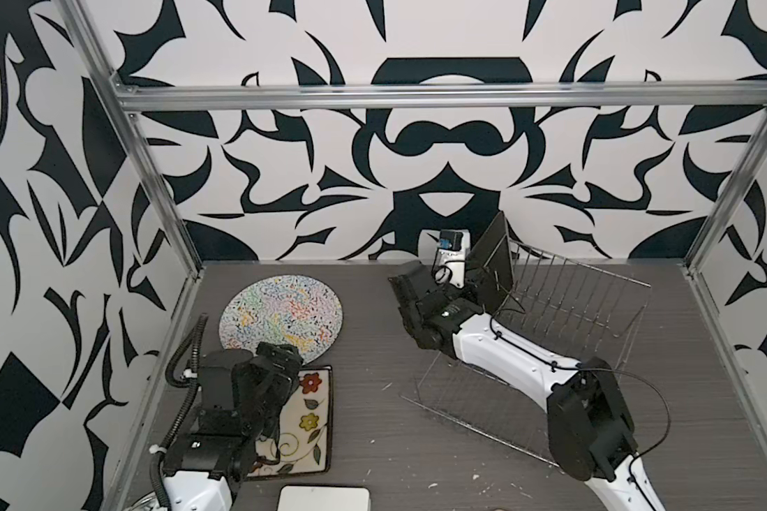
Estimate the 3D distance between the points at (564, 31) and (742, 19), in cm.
29.0
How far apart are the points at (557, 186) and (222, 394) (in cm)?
83.7
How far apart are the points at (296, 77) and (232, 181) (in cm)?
28.5
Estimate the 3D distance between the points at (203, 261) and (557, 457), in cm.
99.7
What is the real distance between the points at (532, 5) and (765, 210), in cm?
61.0
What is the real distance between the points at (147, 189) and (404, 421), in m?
0.715
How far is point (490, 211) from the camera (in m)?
1.165
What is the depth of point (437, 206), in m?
1.173
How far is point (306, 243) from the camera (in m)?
1.240
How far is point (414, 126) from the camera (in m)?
1.028
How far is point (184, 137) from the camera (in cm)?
104.1
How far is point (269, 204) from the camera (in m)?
1.170
